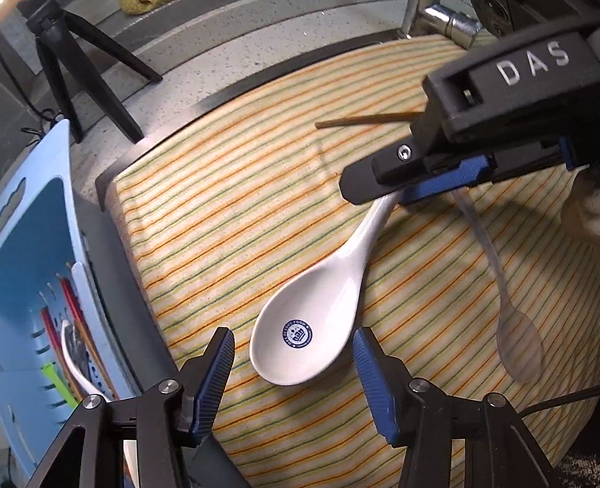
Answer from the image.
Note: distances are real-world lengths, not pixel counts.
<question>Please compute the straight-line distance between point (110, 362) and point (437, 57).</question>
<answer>33.9 cm</answer>
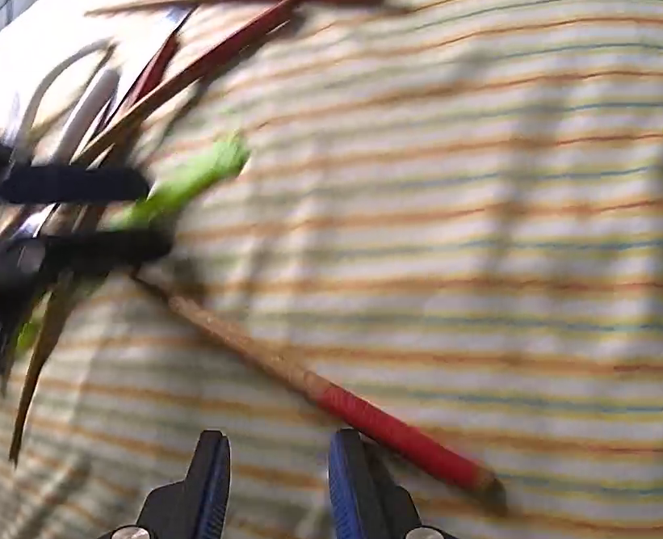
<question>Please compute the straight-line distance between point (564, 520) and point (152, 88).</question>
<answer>21.5 cm</answer>
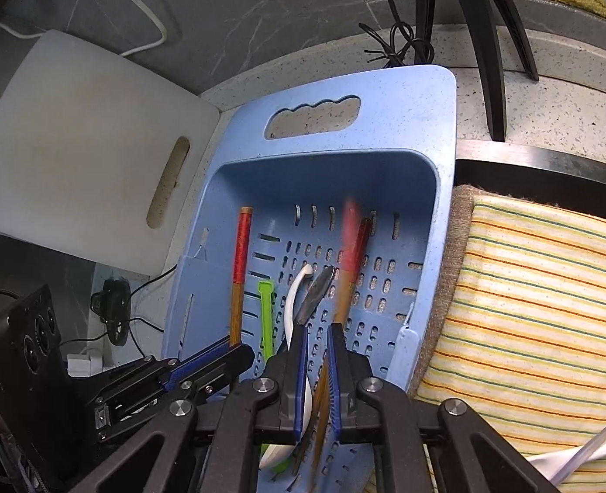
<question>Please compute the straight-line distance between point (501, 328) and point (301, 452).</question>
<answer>17.5 cm</answer>
